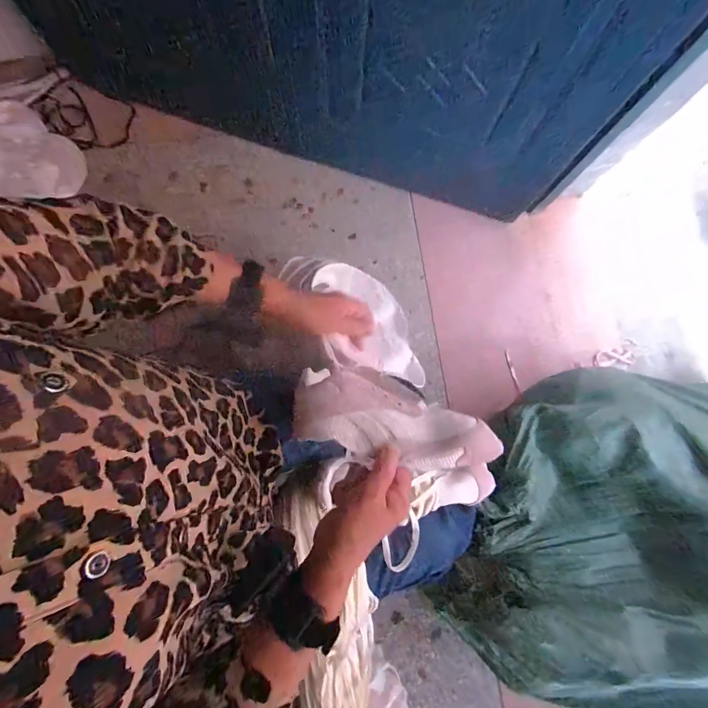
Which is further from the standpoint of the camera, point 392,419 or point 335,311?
point 335,311

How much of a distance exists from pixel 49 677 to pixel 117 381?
152 mm

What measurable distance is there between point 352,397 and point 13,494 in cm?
26.3

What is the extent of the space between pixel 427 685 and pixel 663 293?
4.488 feet

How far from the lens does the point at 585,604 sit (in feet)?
2.305

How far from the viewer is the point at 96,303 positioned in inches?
12.60

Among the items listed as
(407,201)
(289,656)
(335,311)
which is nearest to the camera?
(289,656)

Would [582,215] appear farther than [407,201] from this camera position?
Yes

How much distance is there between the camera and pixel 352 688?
0.677m

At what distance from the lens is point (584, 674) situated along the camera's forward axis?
26.52 inches

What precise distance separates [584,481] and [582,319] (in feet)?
1.764

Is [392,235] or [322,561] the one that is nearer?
[322,561]

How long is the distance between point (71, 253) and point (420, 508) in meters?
0.456

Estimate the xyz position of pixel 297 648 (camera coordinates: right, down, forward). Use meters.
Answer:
(-0.045, 0.233, 0.291)

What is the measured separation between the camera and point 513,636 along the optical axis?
2.296 ft

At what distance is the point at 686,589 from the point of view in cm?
67.5

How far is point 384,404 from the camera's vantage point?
38.3cm

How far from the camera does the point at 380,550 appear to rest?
501 millimetres

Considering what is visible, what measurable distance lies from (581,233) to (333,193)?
0.759m

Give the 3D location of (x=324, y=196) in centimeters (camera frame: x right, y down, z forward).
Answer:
(-8.3, -44.7, 104.7)

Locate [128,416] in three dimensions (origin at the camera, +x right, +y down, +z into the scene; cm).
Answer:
(-14.3, 4.0, 23.4)

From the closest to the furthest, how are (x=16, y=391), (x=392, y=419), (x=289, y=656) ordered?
(x=16, y=391)
(x=289, y=656)
(x=392, y=419)

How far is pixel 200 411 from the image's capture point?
0.338 metres
